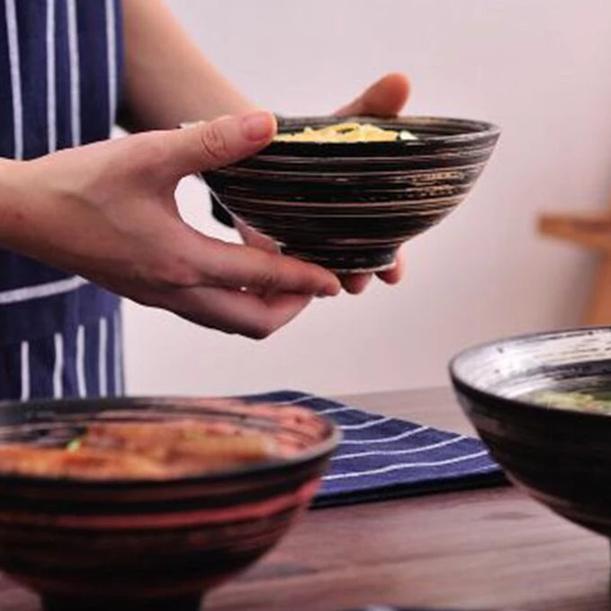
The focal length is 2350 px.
How do the bowl foot at pixel (346, 257) and the bowl rim at pixel (370, 119) compare in size? Which is bigger?
a: the bowl rim b: the bowl foot
Answer: a
What depth would a depth sensor at the camera report for the bowl foot at pixel (346, 257)?
a: 43 cm b: 120 cm c: 72 cm
Answer: b
